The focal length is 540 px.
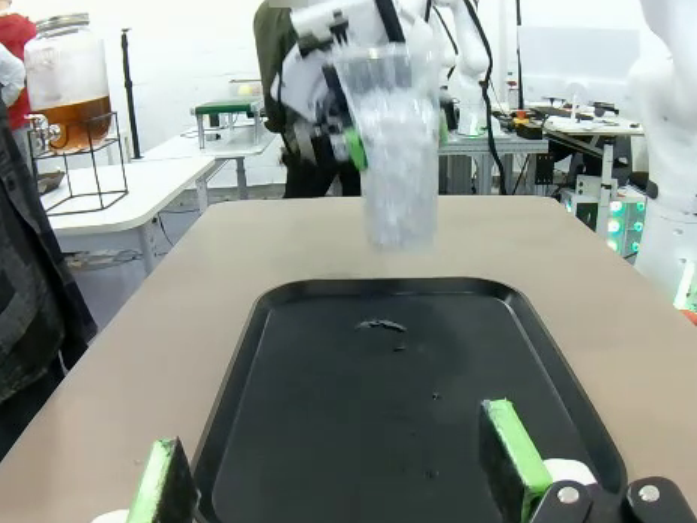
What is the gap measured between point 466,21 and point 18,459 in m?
2.31

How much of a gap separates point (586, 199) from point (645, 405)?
2377 millimetres

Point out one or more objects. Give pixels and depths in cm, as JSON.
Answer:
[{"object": "drink", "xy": [74, 120], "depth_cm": 87.2}, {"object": "white side table", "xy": [125, 203], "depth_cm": 95.9}]

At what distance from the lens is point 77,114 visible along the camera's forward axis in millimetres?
872

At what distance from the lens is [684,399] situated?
0.37 meters

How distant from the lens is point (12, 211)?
45.8 cm

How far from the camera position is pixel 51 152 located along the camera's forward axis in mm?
879

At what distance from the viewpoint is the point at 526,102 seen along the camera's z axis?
2.59m

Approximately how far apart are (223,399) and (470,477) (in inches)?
7.09

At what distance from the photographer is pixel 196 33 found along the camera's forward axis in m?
3.20

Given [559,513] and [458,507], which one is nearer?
[559,513]

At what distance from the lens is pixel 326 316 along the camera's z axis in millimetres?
519

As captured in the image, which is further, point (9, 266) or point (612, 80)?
point (612, 80)

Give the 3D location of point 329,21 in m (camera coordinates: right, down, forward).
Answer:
(-0.015, -0.225, 0.478)

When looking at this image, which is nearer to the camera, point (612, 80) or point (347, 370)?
point (347, 370)

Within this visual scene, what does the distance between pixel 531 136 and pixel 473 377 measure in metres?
2.13

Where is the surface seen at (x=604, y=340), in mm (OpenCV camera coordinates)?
(235, 71, 458)

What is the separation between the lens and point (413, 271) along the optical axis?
23.96 inches
